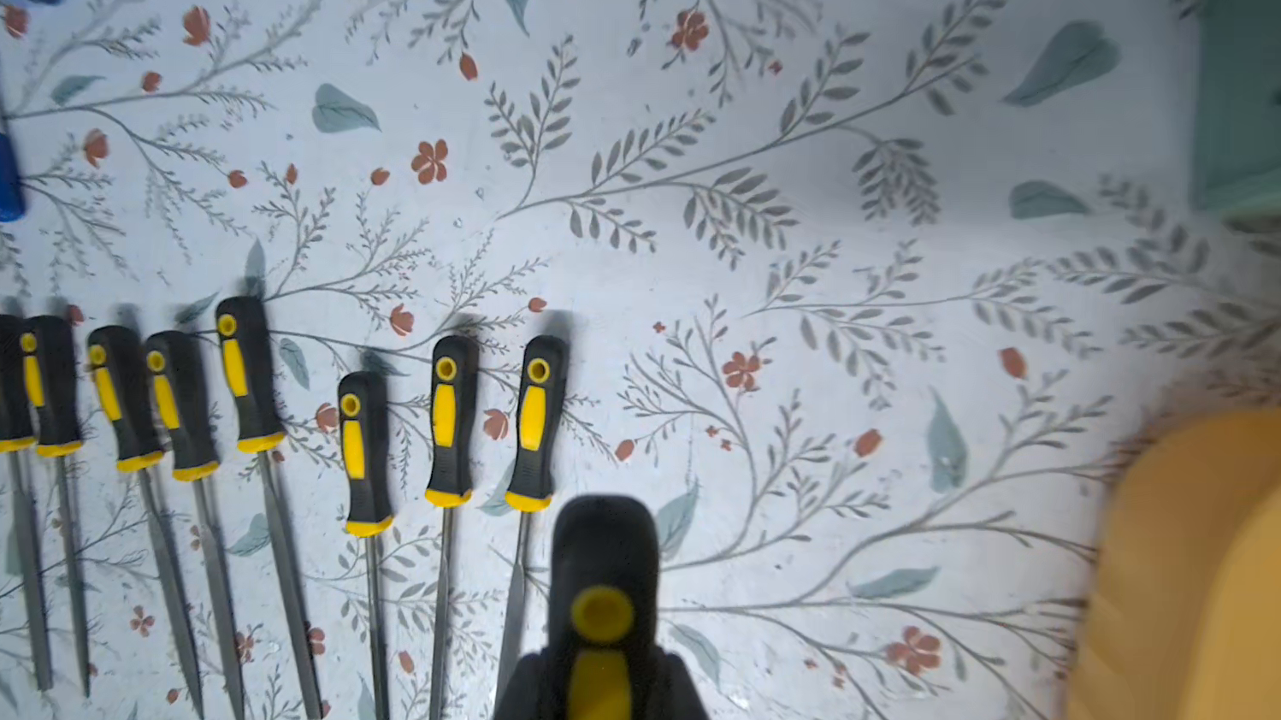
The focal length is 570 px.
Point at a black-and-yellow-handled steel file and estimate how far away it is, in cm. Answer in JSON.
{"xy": [173, 347], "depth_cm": 25.2}
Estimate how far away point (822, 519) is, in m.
0.204
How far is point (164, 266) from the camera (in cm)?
26.7
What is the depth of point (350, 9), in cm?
23.8
